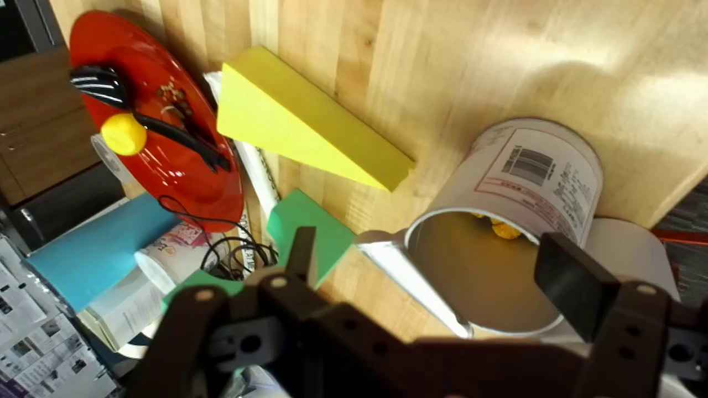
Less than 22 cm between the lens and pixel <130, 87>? No
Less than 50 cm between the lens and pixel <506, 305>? Yes
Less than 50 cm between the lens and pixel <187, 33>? Yes
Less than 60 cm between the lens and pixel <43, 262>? Yes
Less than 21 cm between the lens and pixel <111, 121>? No
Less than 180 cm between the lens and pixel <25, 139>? No
